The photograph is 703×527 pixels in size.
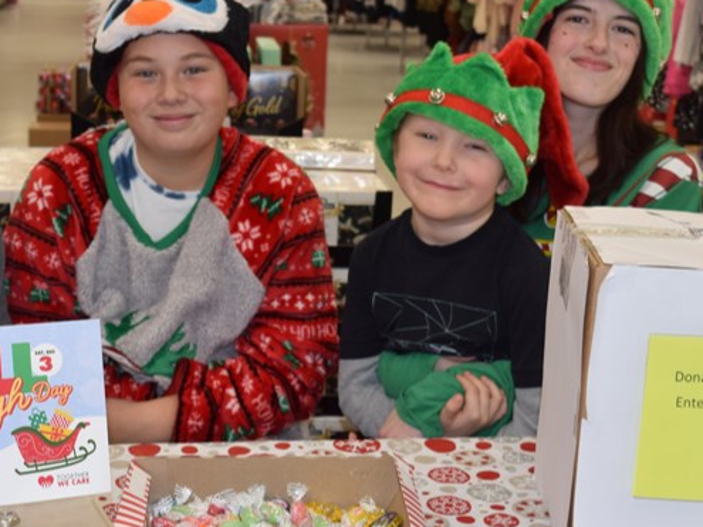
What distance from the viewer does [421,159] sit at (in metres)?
1.77

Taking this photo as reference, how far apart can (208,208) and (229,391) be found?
1.04ft

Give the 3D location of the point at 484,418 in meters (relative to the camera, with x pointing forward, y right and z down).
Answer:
(1.68, 0.19, 0.22)

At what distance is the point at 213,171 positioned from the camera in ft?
6.59

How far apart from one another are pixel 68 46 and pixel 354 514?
36.7ft

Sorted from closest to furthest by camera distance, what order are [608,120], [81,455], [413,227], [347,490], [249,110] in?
[81,455], [347,490], [413,227], [608,120], [249,110]

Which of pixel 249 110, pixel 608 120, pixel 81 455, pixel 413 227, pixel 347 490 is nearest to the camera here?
pixel 81 455

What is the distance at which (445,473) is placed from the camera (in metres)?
1.42

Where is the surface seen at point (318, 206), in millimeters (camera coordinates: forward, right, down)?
(2060, -59, -102)

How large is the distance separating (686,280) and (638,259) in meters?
0.05

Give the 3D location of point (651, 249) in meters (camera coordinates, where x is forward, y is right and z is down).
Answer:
(1.13, 0.29, -0.01)

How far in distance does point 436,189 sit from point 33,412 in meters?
0.87

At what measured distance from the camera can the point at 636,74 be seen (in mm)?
2263

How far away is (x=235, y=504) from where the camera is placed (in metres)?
1.20

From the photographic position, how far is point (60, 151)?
202 cm

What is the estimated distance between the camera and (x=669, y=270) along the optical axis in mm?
1076

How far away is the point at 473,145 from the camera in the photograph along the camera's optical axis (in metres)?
1.78

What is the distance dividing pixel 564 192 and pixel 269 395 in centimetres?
65

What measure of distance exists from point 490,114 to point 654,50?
2.25ft

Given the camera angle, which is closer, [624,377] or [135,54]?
[624,377]

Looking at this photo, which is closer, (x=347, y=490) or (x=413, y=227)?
(x=347, y=490)

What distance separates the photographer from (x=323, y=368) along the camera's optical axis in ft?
6.59
